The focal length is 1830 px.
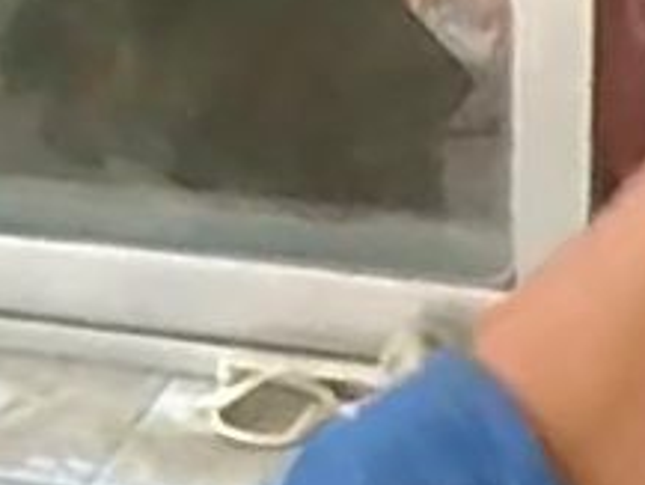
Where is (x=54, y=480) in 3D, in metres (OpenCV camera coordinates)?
(-0.135, 0.120, 0.930)

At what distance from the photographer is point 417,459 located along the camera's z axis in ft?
1.189

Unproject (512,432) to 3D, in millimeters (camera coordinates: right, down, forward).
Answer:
(37, 37, 359)

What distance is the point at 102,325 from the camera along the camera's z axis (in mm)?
998

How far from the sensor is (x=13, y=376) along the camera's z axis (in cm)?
101.1

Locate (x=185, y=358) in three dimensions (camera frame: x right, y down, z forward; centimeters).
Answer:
(-7.3, 6.2, 97.5)

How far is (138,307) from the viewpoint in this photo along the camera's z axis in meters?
0.988

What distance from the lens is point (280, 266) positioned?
0.953 metres

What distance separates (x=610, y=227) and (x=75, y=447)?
0.609 m

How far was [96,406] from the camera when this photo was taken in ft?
3.195

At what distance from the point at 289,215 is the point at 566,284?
0.609 m

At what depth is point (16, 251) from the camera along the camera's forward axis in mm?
1014

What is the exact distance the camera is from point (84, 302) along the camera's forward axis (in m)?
1.003

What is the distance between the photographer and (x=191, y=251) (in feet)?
3.230
